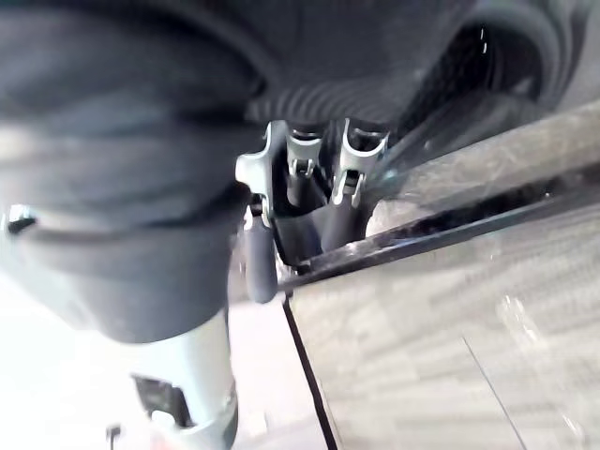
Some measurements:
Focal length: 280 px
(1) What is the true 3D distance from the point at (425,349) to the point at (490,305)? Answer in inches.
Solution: 10.2
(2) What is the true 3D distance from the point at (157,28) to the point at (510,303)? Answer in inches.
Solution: 30.3
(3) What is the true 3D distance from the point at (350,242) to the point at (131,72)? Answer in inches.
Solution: 6.1
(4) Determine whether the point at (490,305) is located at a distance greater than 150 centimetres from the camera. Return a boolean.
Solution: false
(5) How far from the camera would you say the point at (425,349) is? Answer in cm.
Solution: 82.7
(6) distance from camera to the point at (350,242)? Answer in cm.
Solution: 17.7
